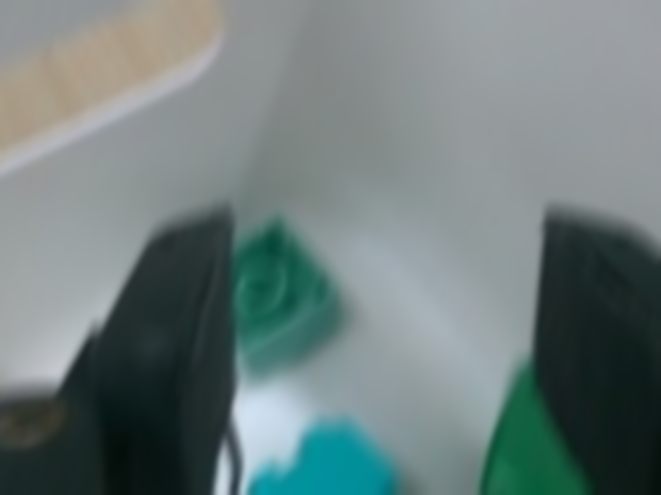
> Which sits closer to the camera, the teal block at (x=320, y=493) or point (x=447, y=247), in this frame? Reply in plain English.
Closer: the teal block at (x=320, y=493)
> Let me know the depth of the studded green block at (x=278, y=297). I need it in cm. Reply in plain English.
22.6 centimetres or so.
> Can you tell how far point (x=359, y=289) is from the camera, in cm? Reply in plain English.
Looks like 24.9 centimetres.
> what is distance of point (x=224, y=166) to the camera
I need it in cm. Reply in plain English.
22.1 centimetres, roughly.
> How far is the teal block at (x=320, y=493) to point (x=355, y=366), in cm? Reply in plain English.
I get 5.0 centimetres.
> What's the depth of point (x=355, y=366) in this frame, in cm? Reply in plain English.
It's 24.0 centimetres away.
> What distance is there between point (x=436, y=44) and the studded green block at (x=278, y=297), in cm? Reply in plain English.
roughly 8.2 centimetres
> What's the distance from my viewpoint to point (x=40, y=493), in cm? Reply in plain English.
Depth: 6.0 centimetres.
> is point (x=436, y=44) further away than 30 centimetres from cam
no
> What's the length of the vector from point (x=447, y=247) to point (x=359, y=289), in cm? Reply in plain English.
I'd say 3.1 centimetres.
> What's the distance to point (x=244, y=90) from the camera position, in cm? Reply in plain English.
The camera is 20.1 centimetres from point (x=244, y=90).
